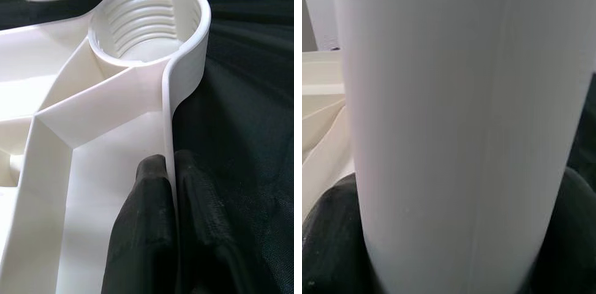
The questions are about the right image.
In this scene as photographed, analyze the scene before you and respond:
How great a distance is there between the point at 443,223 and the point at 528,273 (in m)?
0.021

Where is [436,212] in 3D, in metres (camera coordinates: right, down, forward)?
(-0.002, 0.010, 0.054)

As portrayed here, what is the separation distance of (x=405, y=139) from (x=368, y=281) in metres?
0.030

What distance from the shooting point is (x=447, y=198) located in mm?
53

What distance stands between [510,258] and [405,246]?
0.056 ft

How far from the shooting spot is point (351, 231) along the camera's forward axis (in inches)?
2.38

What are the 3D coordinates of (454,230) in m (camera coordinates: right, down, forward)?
(0.001, 0.013, 0.055)

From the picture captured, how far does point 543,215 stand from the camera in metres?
0.060

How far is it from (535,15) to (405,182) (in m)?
0.031

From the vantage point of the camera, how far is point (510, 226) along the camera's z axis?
5.7 cm

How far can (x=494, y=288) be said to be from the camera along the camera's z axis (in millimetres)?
62

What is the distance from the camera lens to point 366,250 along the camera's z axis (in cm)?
6.4

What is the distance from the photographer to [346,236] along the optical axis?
59 millimetres

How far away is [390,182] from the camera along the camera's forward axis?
5.4 centimetres

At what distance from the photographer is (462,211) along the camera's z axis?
5.4 centimetres

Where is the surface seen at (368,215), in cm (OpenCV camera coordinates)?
(-1.4, 1.2, 6.0)

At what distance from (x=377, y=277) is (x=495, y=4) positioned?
0.050 metres

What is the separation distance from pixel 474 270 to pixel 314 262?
2.6 centimetres
